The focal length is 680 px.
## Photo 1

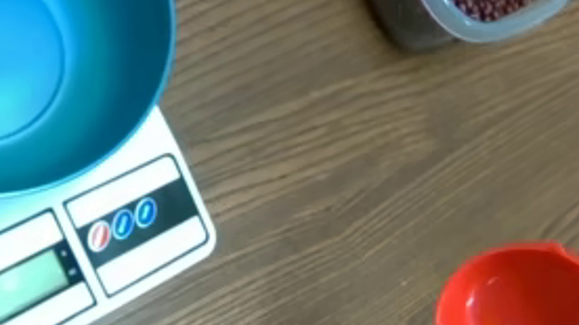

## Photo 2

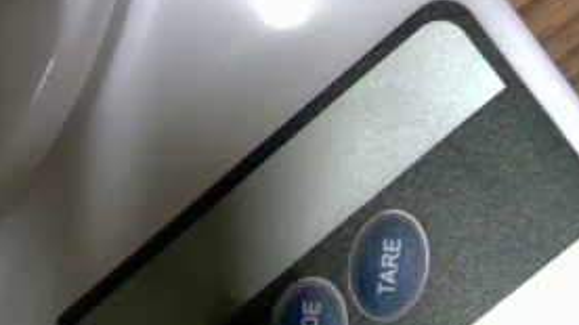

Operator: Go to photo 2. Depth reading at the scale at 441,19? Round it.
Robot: 4 inches or so.
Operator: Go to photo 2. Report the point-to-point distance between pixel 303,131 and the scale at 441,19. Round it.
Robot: Around 1 inch, point to point.
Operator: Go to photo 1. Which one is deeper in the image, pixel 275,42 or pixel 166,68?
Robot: Pixel 275,42 is the more distant one.
